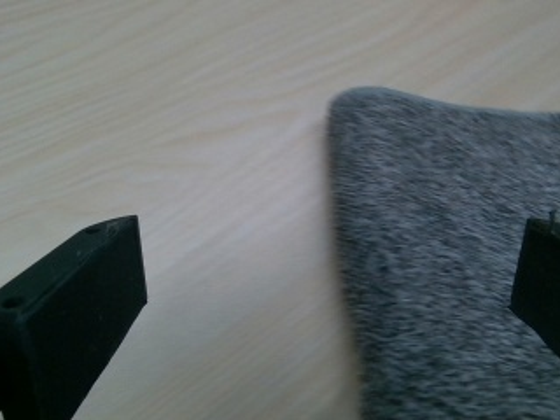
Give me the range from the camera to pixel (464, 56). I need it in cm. I'd say 22.6 centimetres.
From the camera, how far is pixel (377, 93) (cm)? 20.4 centimetres from the camera.
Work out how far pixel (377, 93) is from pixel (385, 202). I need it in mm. About 69 millimetres, straight-line.
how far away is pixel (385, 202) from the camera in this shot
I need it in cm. It's 17.0 centimetres away.
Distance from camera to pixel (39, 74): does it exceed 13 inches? no
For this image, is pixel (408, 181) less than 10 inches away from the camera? yes
